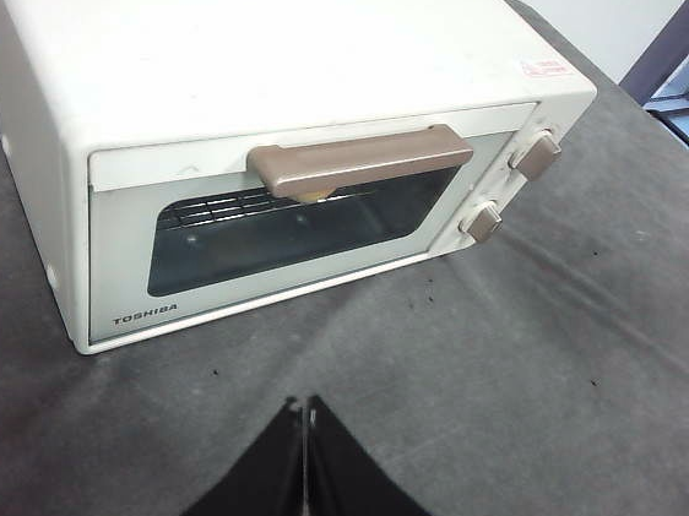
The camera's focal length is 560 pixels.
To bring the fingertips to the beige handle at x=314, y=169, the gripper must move 0.00 meters to the right, 0.03 meters up and 0.16 meters forward.
